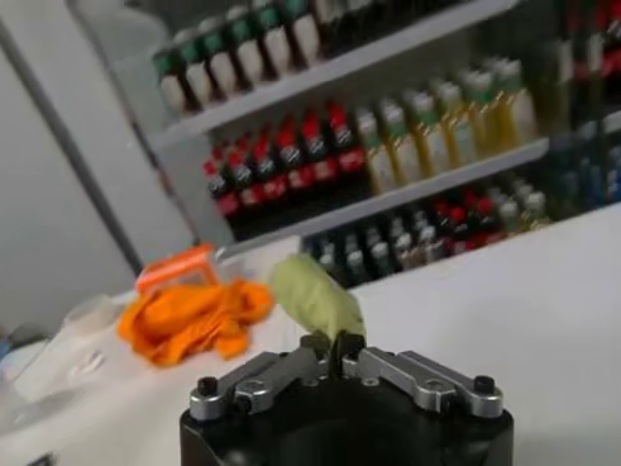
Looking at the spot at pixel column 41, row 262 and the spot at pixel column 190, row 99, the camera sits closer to the spot at pixel column 190, row 99.
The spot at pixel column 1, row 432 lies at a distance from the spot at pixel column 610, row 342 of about 848 mm.
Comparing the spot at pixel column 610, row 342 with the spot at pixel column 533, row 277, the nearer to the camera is the spot at pixel column 610, row 342.
